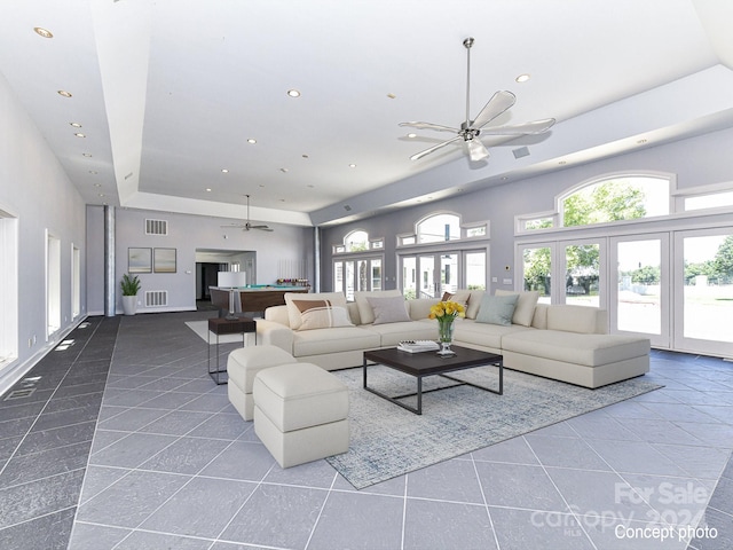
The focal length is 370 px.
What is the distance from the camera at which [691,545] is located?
5.38 ft

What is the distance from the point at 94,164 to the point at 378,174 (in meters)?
5.57

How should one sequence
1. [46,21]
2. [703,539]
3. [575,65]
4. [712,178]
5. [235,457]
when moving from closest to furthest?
[703,539] < [235,457] < [46,21] < [575,65] < [712,178]

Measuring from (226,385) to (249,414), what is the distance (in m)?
1.14

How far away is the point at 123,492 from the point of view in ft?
6.60

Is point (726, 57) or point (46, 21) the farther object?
point (726, 57)

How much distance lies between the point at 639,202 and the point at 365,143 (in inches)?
182

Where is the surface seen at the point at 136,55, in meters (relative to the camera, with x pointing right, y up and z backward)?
(-2.40, 2.29, -3.90)

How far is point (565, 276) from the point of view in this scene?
23.1ft

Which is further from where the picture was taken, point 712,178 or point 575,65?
point 712,178

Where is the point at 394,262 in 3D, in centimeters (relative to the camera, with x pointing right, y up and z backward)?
(84, 36, -1114)

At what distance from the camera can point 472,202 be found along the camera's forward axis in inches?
340

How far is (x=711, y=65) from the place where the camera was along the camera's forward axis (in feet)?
14.2

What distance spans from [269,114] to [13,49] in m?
2.85

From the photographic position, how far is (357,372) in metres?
4.48

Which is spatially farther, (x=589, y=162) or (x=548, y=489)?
(x=589, y=162)

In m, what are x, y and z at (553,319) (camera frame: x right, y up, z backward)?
(2.48, -0.58, -4.95)

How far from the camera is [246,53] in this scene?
13.0ft

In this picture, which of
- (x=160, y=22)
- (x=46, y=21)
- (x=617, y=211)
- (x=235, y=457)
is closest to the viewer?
(x=235, y=457)

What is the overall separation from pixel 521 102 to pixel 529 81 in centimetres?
55

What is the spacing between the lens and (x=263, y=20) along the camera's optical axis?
3447mm

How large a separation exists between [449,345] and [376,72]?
10.6ft

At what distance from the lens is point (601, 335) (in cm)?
437
